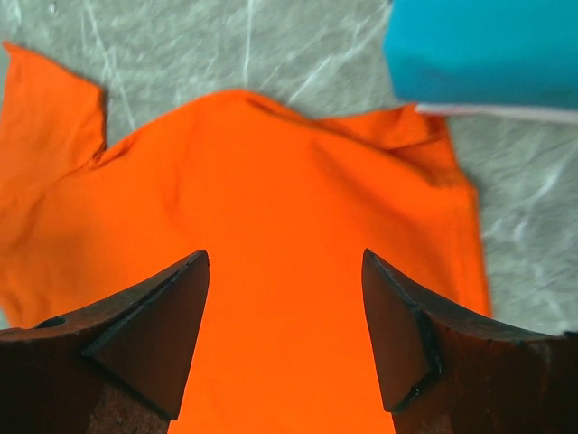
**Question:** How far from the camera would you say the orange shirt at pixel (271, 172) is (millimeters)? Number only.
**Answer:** 320

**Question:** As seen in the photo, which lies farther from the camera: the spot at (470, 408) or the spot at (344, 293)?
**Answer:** spot at (344, 293)

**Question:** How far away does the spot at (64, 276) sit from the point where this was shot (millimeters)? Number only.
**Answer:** 431

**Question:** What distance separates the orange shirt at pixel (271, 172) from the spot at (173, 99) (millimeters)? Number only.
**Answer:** 130

